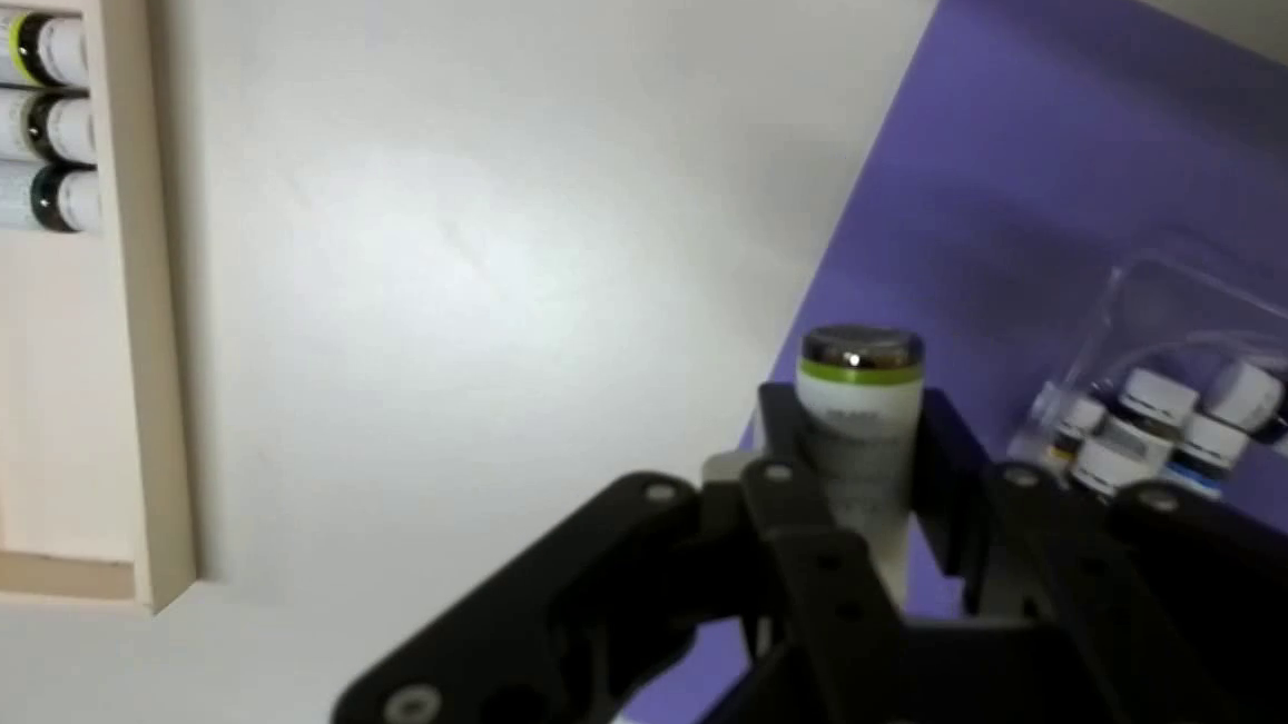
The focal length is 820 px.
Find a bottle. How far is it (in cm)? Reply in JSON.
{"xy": [42, 194], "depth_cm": 28.1}
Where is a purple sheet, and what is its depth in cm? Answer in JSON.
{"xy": [1091, 127], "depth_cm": 28.1}
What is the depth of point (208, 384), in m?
0.32
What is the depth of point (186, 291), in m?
0.31
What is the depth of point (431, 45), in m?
0.28
